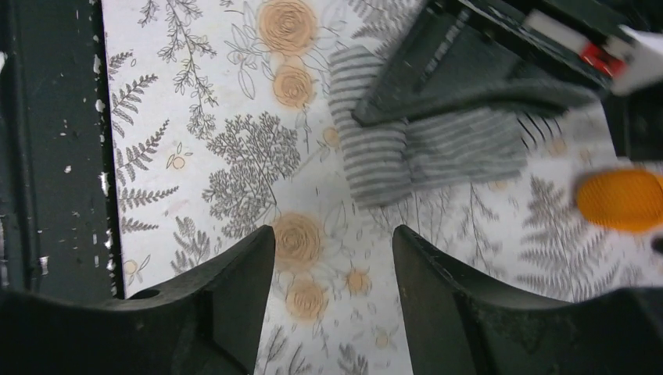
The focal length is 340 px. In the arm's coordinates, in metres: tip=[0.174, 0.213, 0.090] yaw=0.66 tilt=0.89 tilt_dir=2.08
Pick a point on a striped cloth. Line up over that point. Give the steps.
Striped cloth: pixel (466, 146)
Going straight down, the gripper lands at: (312, 217)
Error right in the picture ≈ 0.103 m
Error up in the picture ≈ 0.048 m
Picture right, in the arm's axes = (cos(yaw), sin(yaw)) = (cos(0.66), sin(0.66)) = (0.790, 0.613)
Picture up, in the arm's axes = (-sin(yaw), cos(yaw)) = (-0.613, 0.790)
Move = error right · picture right + error up · picture up = 0.103 · (0.790, 0.613) + 0.048 · (-0.613, 0.790) = (0.052, 0.101) m
Target = tip + move = (0.174, 0.213) + (0.052, 0.101) = (0.226, 0.314) m
Length of the move = √(0.052² + 0.101²) = 0.114 m
Lined up already (within 0.02 m)? 0.114 ≥ 0.02, so no
